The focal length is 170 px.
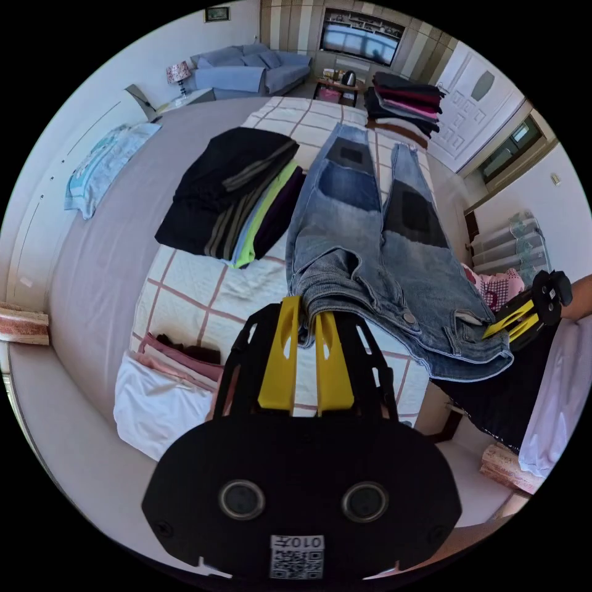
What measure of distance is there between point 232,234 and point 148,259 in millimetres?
399

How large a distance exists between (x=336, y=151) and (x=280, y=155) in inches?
14.65

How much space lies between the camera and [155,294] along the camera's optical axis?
444 millimetres

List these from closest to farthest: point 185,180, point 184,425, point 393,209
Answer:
1. point 184,425
2. point 185,180
3. point 393,209

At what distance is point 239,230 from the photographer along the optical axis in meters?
0.36

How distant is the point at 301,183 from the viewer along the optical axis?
1.654 feet

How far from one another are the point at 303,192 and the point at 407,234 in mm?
370

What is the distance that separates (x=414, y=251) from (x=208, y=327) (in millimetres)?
660

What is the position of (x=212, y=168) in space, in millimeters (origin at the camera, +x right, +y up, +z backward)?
(-225, 350, -342)

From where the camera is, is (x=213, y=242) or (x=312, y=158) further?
(x=312, y=158)

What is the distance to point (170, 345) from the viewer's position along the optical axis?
15.74 inches

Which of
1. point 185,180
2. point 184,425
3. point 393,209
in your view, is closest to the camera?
point 184,425

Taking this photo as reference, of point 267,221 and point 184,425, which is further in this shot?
point 267,221

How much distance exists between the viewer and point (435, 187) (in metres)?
0.59

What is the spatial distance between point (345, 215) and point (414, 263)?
0.26 metres

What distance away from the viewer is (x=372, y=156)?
56.0cm

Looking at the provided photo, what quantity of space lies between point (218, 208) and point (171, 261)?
262 millimetres

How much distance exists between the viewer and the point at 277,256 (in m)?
0.47

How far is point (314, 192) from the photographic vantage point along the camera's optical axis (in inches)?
19.74

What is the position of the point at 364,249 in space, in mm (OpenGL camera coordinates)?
(188, 144, -452)

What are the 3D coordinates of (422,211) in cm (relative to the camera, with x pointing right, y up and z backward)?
(48.3, 34.3, -51.0)

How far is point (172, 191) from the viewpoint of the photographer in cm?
50.7
